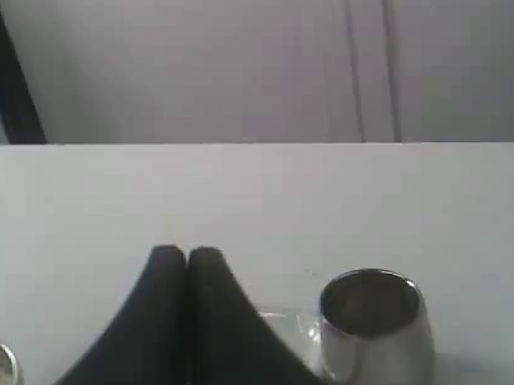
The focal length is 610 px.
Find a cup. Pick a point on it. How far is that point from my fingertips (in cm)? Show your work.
Where the fingertips would meet: pixel (179, 289), depth ≈ 12.0 cm
Cup: pixel (375, 338), depth ≈ 40.0 cm
Ahead = object depth − fingertip depth = 40.0 − 12.0 = 28.0 cm
Right of the fingertips ≈ 12.7 cm
Down from the fingertips ≈ 10.6 cm
Straight-line distance = √(ahead² + right² + down²) = √(28.0² + 12.7² + 10.6²) = 32.5 cm
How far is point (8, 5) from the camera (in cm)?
126.7
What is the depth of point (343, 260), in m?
0.591
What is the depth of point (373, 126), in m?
1.089
